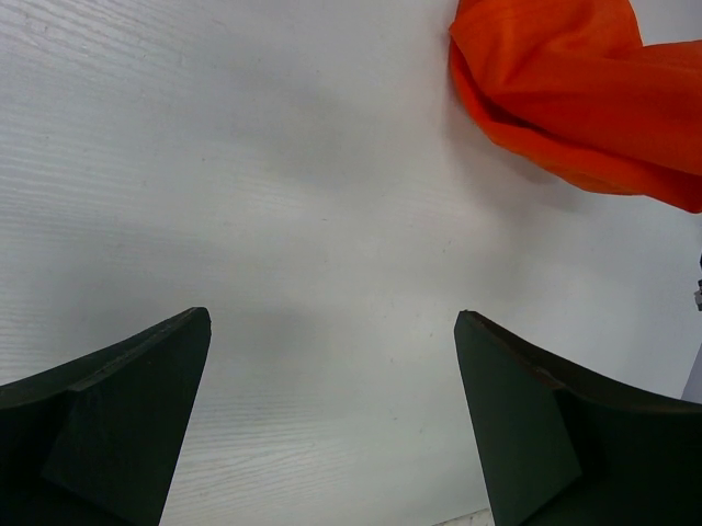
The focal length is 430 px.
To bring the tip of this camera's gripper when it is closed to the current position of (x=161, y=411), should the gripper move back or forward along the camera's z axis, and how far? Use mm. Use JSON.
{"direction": "back", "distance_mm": 37}

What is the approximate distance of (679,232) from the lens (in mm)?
524

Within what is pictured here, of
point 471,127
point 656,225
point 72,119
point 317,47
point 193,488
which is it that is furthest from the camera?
point 656,225

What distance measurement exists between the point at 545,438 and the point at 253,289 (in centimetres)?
19.2

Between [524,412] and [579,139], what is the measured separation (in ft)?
0.686

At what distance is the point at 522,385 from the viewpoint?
3.65 inches

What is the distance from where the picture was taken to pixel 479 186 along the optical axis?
32.5 centimetres

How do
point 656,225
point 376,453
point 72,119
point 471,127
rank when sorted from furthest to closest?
point 656,225 > point 376,453 > point 471,127 > point 72,119

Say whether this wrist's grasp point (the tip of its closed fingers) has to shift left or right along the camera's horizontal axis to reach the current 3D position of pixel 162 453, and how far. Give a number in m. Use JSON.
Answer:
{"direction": "left", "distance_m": 0.044}

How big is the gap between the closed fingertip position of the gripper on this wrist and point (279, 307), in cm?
11.7

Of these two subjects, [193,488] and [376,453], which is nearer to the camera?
[193,488]

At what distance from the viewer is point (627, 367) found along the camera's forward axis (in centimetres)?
54.2

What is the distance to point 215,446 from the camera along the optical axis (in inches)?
10.32

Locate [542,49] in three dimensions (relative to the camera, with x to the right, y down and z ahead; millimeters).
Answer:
(120, -135, 259)

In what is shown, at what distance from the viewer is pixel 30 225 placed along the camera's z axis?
187 millimetres

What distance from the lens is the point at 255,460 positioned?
0.280m

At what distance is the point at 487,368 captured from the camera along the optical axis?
11.6 centimetres

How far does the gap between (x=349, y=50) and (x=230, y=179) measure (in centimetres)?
10.1

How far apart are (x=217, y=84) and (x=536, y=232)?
289 millimetres

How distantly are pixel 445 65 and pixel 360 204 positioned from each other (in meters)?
0.110

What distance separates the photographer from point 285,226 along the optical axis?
9.85 inches

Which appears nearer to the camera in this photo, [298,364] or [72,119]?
[72,119]

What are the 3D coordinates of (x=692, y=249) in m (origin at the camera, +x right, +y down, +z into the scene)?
(0.454, -0.027, 0.556)

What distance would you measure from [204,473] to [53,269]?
0.496 ft

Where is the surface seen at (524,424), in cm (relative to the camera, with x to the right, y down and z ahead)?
(3.8, 3.3, 9.2)

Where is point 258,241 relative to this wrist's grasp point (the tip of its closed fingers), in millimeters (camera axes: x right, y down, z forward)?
(-45, -33, 94)

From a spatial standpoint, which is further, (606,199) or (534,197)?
(606,199)
